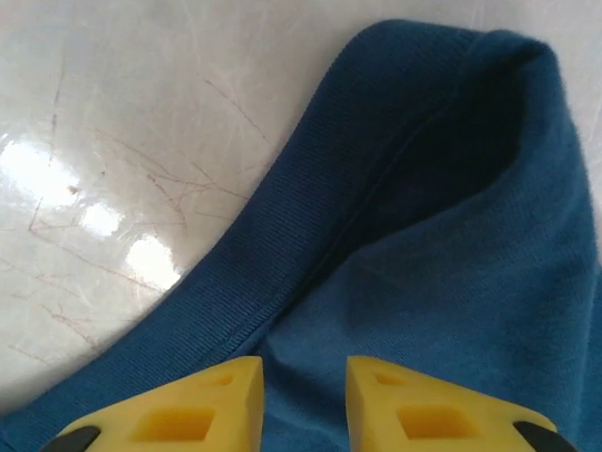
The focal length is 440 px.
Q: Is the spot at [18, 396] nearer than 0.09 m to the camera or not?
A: no
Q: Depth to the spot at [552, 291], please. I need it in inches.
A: I'd estimate 4.0 in.
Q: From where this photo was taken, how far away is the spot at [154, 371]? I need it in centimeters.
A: It's about 11.3 cm away.
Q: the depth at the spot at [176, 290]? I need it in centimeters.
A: The depth is 10.9 cm.
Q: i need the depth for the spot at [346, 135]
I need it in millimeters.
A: About 93 mm.
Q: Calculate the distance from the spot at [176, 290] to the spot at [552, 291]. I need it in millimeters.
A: Just about 90 mm.
